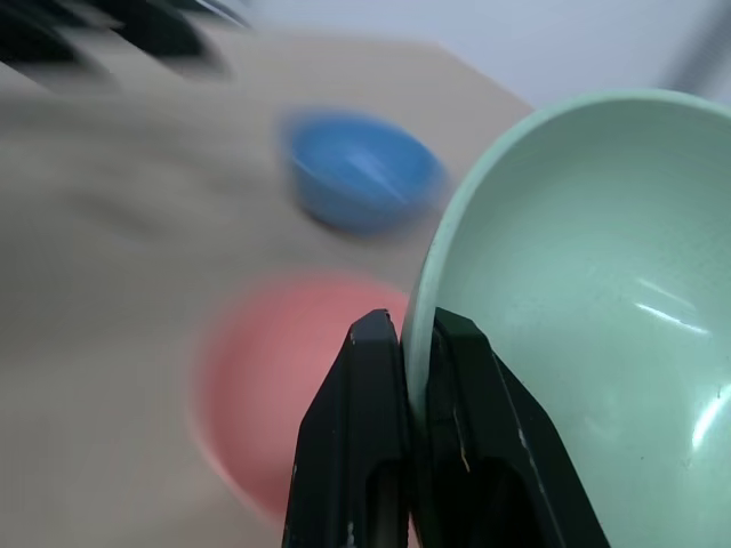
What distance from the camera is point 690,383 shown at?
138mm

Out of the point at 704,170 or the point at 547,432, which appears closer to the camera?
the point at 547,432

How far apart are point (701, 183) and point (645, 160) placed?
0.066ft

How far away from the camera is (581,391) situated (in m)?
0.129

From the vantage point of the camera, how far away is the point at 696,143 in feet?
0.370

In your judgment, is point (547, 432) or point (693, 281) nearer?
point (547, 432)

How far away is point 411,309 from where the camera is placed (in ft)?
0.258

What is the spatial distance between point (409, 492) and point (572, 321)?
90 mm

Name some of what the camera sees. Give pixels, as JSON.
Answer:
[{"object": "pink bowl", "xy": [281, 388]}]

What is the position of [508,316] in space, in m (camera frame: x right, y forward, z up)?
(0.041, 0.123, -0.012)

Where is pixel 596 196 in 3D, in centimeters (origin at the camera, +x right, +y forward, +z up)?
(6.7, 12.6, 2.2)

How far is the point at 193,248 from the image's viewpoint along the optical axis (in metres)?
0.320

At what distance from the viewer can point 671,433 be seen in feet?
0.437

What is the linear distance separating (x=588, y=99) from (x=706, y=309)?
92 millimetres

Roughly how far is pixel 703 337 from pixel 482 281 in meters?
0.082

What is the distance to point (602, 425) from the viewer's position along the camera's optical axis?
0.129m

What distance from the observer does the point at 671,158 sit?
0.120m
